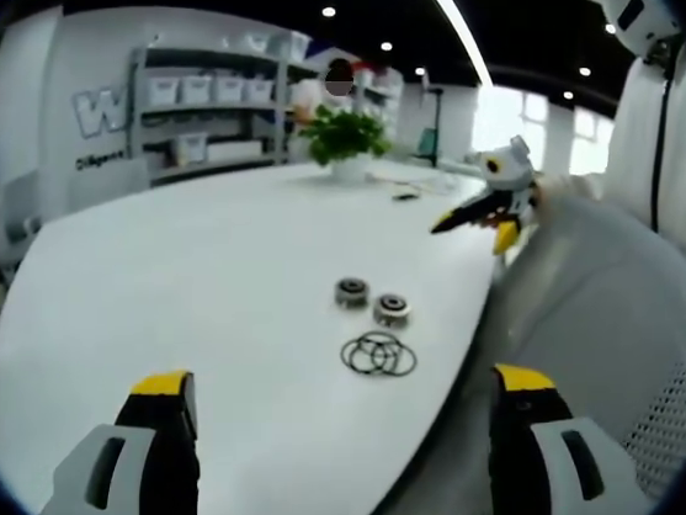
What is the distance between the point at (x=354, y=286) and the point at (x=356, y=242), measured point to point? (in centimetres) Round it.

18

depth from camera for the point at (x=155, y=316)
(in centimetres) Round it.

24

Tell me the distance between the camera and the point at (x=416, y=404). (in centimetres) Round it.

19

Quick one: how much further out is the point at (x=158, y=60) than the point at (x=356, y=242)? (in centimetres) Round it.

91

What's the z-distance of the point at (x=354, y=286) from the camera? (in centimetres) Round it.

31

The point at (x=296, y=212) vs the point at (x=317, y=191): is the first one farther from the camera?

no

